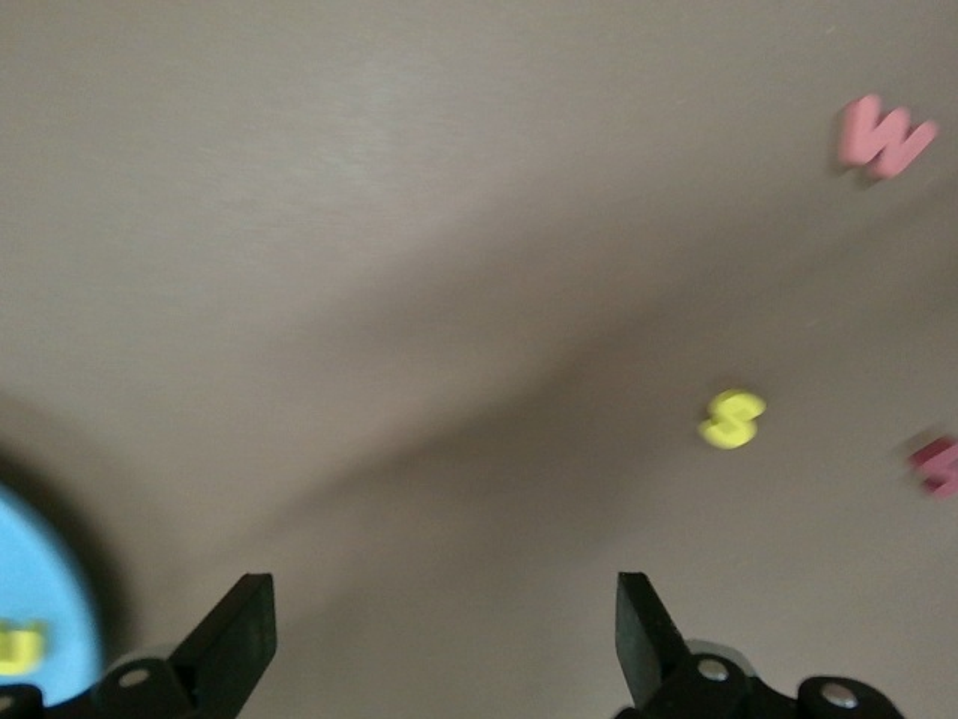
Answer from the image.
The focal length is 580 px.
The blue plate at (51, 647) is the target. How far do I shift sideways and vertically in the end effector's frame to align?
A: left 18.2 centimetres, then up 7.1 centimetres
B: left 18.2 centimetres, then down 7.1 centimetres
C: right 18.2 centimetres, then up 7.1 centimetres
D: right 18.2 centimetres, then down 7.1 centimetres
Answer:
B
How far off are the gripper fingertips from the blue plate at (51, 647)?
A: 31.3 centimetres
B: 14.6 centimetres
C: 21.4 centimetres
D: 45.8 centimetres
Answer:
C
